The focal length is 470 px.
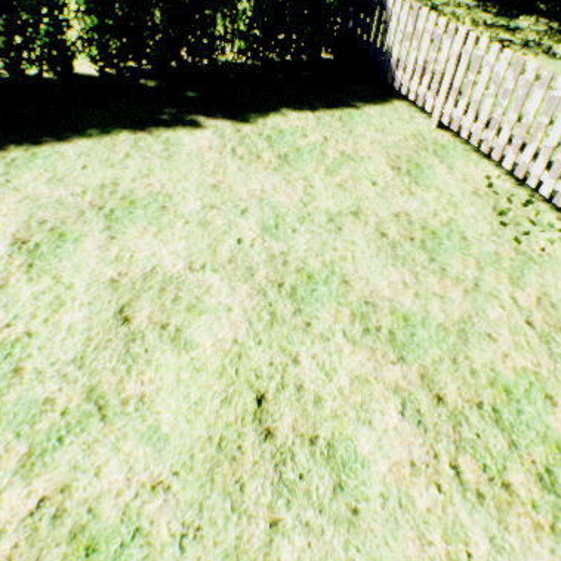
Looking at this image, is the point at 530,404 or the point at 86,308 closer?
the point at 530,404

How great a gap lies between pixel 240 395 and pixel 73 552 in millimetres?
1190

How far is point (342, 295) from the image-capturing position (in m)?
4.07

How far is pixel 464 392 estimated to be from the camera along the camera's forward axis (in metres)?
3.51

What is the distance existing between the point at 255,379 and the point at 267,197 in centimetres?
214

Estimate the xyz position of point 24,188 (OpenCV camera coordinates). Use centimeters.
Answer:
(-248, -93, 471)

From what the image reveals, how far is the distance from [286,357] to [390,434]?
88 cm

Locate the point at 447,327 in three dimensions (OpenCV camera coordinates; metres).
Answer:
(1.39, 0.36, 3.91)

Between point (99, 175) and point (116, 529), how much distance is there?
3396 millimetres

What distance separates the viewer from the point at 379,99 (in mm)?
6902

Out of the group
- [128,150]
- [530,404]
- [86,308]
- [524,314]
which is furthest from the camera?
[128,150]

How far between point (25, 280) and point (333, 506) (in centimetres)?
284

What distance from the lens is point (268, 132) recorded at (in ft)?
19.3

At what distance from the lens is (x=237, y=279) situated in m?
4.10

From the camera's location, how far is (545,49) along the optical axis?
9.57 m

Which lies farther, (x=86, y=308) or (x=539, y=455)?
(x=86, y=308)

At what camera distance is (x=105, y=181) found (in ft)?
16.1

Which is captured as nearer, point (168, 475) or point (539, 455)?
point (168, 475)

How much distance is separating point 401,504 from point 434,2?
504 inches

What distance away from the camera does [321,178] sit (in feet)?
17.3

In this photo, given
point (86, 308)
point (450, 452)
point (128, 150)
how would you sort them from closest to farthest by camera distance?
point (450, 452) < point (86, 308) < point (128, 150)

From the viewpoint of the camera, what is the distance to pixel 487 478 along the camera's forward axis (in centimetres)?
310

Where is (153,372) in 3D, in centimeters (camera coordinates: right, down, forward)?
(-86, 60, 345)
